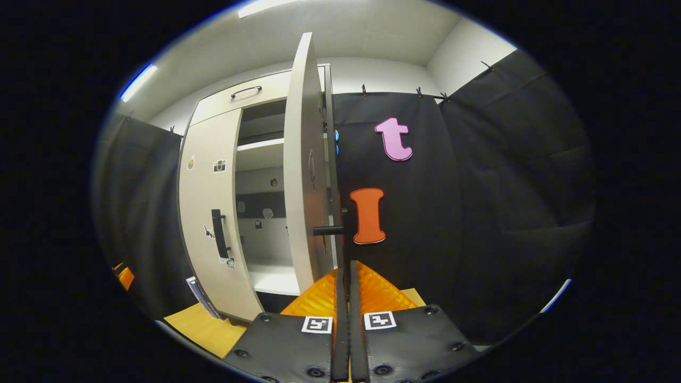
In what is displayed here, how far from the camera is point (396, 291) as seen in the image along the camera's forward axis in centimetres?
8.8

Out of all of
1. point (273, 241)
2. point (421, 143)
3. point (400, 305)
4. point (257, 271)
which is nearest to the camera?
point (400, 305)

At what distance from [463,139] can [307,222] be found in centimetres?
96.2

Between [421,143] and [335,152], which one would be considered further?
[421,143]

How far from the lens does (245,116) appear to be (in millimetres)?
452

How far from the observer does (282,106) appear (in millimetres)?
437

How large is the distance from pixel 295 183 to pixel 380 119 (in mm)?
897

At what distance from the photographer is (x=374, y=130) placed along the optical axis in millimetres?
848

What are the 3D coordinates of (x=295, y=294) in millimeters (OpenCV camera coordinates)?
(-130, 315, 391)

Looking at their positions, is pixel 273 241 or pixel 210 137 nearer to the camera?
pixel 210 137

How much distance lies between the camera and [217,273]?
371mm

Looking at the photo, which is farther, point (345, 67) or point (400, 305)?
point (345, 67)

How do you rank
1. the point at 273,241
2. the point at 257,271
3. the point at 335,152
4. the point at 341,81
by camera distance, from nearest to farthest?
the point at 335,152 < the point at 257,271 < the point at 273,241 < the point at 341,81

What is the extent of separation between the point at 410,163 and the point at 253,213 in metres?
0.802

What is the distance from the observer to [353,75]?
1.351 meters

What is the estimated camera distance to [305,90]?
147mm

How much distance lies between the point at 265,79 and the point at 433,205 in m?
0.964

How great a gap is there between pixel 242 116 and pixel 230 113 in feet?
0.189

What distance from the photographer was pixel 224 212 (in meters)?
0.376

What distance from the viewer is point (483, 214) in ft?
1.919

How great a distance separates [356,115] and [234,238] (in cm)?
89.6

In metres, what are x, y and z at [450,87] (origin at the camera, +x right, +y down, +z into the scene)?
(1.102, -1.234, 1.095)

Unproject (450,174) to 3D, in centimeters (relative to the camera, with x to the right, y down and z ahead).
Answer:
(57.4, -12.8, 75.8)
